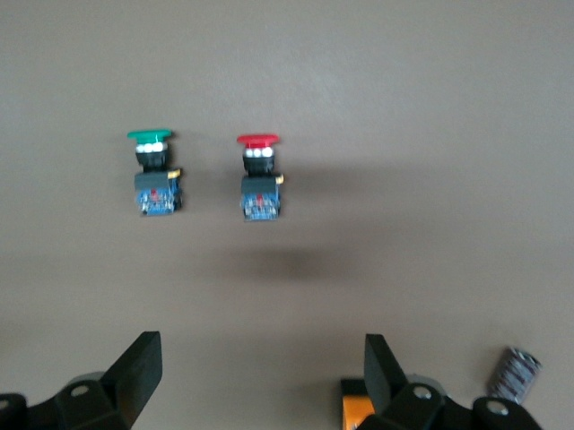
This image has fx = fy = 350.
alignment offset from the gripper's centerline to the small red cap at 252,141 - left 2.0 cm, then up 10.9 cm
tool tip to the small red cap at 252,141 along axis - 16.0 cm
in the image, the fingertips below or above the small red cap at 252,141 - below
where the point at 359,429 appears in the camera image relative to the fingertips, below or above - below
